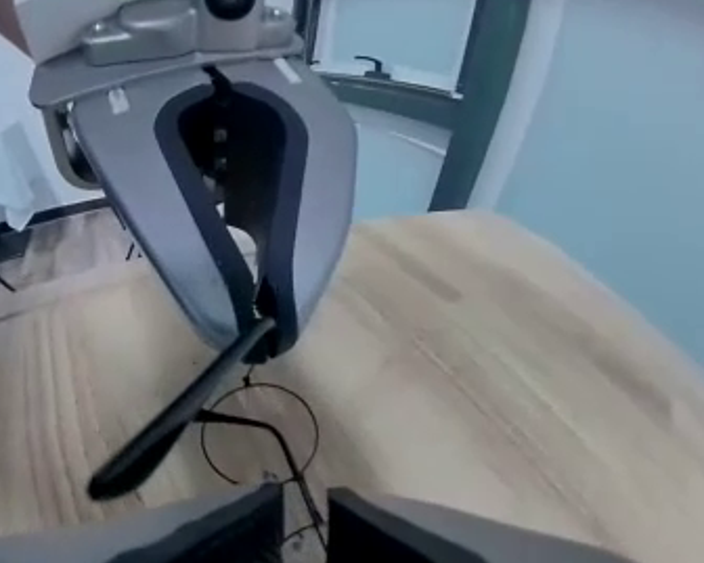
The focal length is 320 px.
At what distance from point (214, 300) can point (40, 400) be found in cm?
14.4

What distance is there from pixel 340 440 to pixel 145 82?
7.46 inches

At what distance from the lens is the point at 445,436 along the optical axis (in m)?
0.16

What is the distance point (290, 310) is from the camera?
0.10 metres

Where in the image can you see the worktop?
[566,415]

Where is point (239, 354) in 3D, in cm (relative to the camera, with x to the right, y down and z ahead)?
(-3.4, 2.2, 9.0)

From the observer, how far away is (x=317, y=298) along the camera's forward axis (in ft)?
0.34

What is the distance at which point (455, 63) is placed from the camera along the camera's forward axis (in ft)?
2.97

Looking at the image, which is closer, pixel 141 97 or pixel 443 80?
pixel 141 97

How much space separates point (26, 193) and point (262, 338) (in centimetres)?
188.6

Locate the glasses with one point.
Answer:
[256, 436]

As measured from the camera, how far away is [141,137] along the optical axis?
10.0 centimetres

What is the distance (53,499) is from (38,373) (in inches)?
3.39

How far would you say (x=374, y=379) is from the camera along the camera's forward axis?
188 mm

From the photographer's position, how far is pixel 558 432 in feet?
0.60

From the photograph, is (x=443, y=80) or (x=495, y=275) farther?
(x=443, y=80)

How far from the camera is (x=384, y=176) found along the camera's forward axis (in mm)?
1206

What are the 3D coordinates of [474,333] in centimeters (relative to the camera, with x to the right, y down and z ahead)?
(10.0, 4.0, 25.2)

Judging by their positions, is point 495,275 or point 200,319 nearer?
point 200,319
